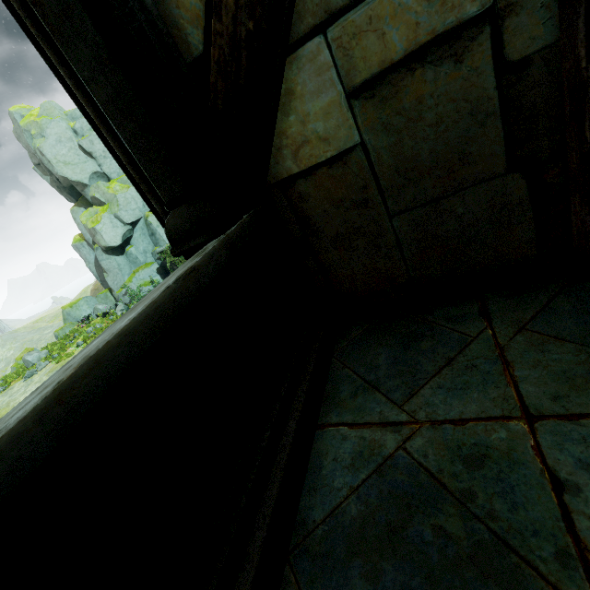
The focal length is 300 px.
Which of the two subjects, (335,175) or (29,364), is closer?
(335,175)

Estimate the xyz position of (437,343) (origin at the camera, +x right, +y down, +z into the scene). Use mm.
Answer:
(650, 221, 1347)

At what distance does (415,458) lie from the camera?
3.24ft

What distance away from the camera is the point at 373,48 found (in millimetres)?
1148

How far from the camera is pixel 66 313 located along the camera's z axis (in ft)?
92.4

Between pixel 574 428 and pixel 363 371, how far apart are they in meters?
0.74

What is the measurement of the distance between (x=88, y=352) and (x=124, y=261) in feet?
105

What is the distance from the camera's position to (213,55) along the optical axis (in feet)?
4.19

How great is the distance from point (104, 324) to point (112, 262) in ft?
22.7

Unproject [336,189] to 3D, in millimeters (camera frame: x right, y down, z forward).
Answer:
(207, -532, 1486)

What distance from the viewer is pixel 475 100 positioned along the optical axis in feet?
3.79

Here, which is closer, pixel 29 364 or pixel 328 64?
pixel 328 64

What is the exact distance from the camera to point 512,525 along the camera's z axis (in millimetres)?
752

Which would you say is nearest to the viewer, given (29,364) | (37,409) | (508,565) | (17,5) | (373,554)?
(37,409)

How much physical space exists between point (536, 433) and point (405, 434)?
386 millimetres

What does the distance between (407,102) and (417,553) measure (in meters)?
1.55

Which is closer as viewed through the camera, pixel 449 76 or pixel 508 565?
pixel 508 565

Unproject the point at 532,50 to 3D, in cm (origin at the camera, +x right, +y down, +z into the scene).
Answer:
(84, -86, 104)

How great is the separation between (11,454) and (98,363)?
22cm

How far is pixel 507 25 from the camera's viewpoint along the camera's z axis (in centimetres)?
102

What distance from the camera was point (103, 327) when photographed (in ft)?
73.5

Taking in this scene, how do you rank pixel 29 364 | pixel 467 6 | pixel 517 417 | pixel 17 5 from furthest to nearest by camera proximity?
pixel 29 364 > pixel 17 5 > pixel 467 6 > pixel 517 417

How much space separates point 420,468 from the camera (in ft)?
3.13
